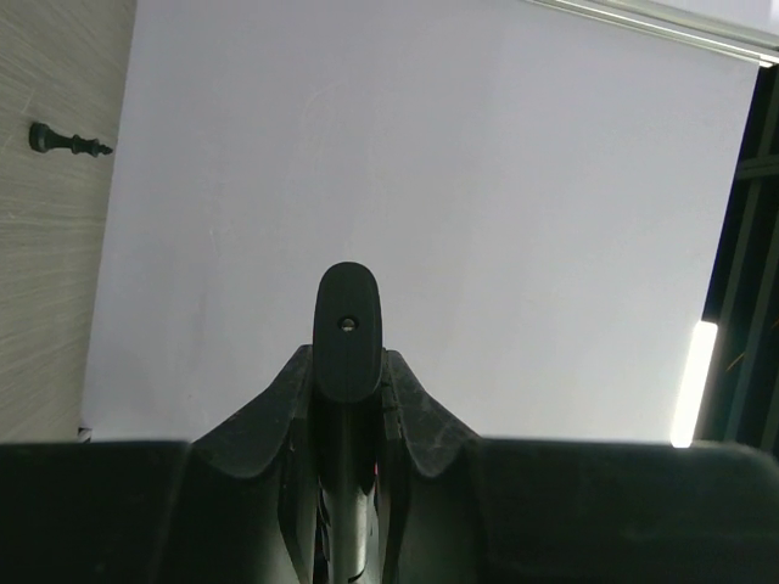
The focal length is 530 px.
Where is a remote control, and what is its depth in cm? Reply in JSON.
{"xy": [346, 305], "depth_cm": 11.5}
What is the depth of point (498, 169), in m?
0.764
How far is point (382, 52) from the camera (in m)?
0.721
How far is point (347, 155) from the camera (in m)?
0.731
